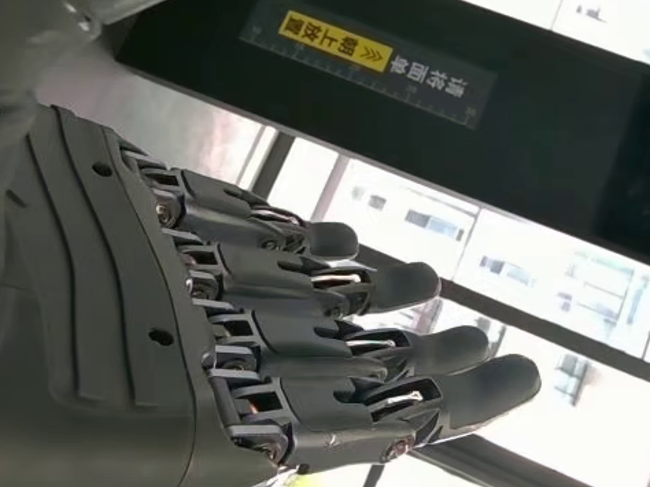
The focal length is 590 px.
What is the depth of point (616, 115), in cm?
42.5
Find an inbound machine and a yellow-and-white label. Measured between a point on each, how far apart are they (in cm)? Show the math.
Inbound machine: pixel (597, 143), depth ≈ 42.3 cm
Yellow-and-white label: pixel (377, 61), depth ≈ 44.9 cm
Gap in the image plane ≈ 17.1 cm
Depth gap = 44.9 - 42.3 = 2.6 cm
Straight-line distance = √(gap in the image plane² + depth gap²) = √(17.1² + 2.6²) = 17.3 cm
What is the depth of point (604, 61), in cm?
43.4
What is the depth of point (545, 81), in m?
0.435
